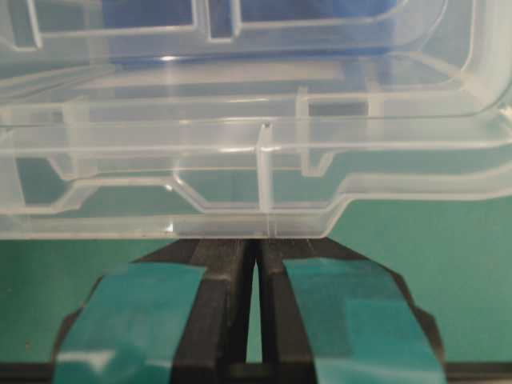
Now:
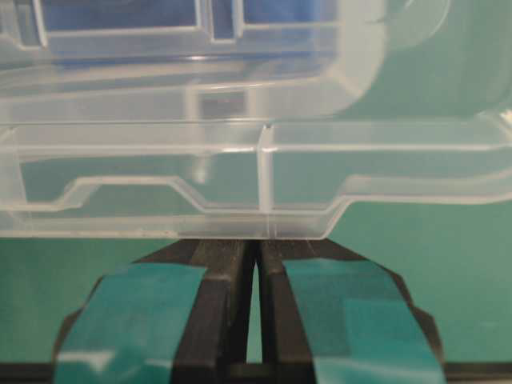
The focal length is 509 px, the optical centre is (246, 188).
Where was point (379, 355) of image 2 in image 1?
on the gripper
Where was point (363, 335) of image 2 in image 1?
on the gripper
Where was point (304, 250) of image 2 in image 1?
on the gripper
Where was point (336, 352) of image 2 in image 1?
on the gripper
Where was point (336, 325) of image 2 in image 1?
on the gripper
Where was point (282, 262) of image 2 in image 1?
on the gripper
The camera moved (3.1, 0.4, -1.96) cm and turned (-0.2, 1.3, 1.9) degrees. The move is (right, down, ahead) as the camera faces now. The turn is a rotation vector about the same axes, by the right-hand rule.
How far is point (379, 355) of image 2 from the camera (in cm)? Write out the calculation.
In image 1: it moves with the camera, so can't triangulate
Estimated depth ≈ 6.7 cm
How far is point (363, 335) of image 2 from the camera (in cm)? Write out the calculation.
In image 1: it moves with the camera, so can't triangulate
Estimated depth ≈ 7.2 cm
